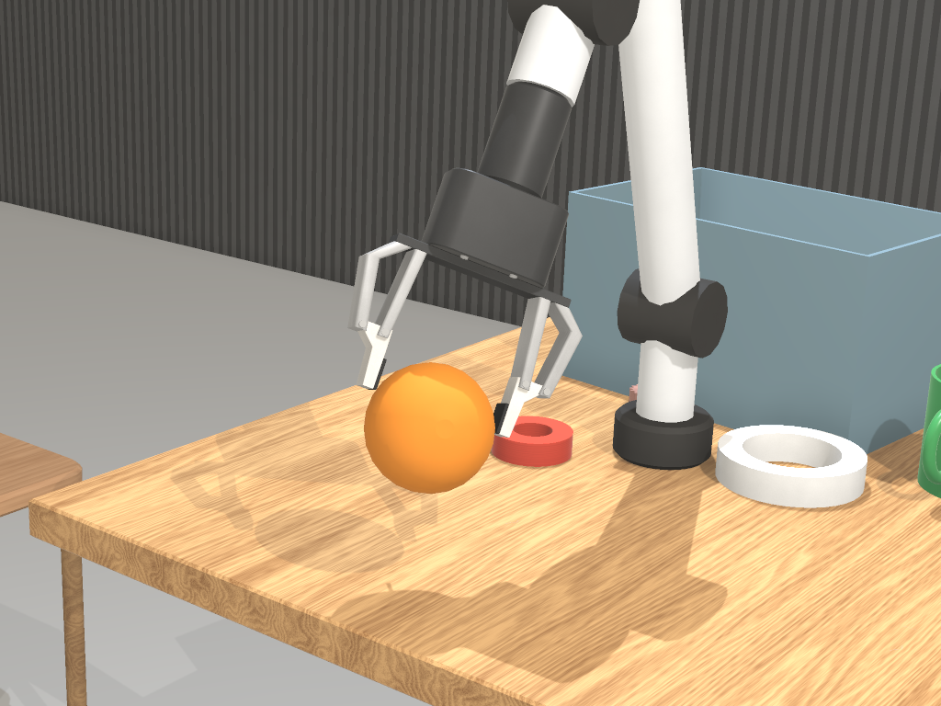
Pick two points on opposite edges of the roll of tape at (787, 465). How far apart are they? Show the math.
Actual span: about 11.0 cm
Endpoints: (717, 458), (865, 474)
Span in pixels = sqrt((865 - 717)^2 + (474 - 458)^2) = 149 px
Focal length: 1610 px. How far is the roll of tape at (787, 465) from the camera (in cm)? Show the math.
Distance from the camera = focal length * actual span / span in pixels = 1610 * 11.0 / 149 = 118.9 cm
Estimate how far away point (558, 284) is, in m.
4.492
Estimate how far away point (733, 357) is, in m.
1.338
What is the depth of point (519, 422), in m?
1.291
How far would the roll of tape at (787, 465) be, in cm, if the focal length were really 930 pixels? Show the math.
Distance from the camera = focal length * actual span / span in pixels = 930 * 11.0 / 149 = 68.7 cm
